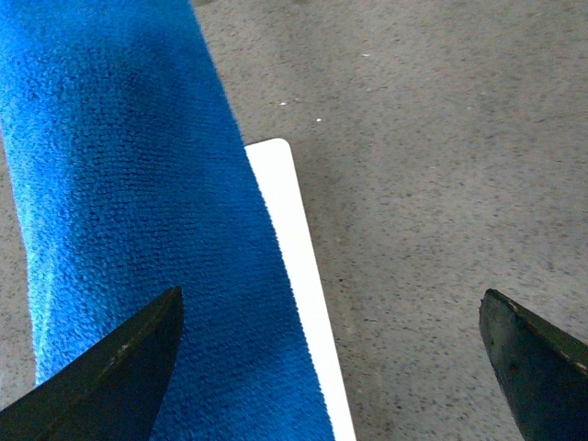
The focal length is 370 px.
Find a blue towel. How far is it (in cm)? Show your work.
Pixel: (140, 202)
Edge pixels: (24, 239), (263, 205)
Size in the image = √((263 − 24)² + (239 − 205)²) = 241 px
Physical size ≈ 8.5 cm
Depth = focal length × physical size ÷ size in the image = 370 × 8.5 ÷ 241 = 13.0 cm
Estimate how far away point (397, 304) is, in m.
0.26
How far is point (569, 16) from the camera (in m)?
0.30
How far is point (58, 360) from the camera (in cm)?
10.1
